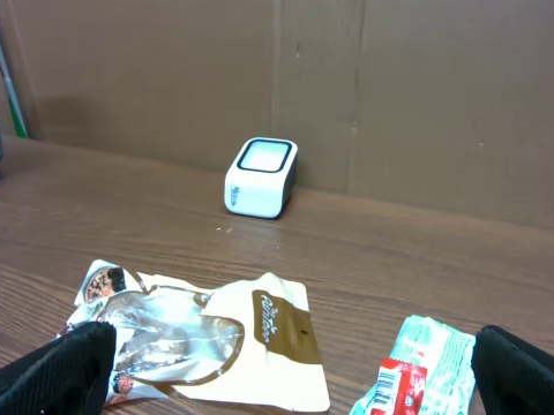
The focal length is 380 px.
jaws-to-red packet translation (cm): 8.0 right, then 15.9 down, then 12.8 forward
